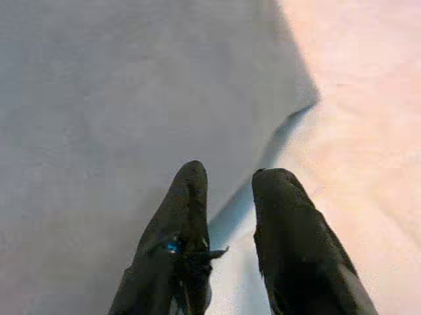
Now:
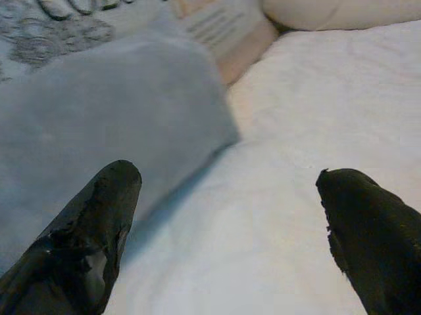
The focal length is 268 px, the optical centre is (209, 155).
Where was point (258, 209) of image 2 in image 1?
[297, 151]
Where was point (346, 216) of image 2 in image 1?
on the gripper
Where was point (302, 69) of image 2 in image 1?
out of view
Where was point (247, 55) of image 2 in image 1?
out of view
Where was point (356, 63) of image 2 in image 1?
out of view
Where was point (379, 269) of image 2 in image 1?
on the gripper
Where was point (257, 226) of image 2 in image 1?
[303, 174]
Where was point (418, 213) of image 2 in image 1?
on the gripper
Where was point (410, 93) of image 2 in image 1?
out of view
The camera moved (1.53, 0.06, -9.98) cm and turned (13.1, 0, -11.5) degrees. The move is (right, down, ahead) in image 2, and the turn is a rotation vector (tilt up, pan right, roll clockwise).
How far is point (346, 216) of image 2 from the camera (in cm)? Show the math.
Match in image 1: it moves with the camera, so can't triangulate
Depth by eye ≈ 8.2 cm
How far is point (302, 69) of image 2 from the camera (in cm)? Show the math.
Match in image 1: out of view, so can't triangulate
Depth by eye ≈ 69.8 cm
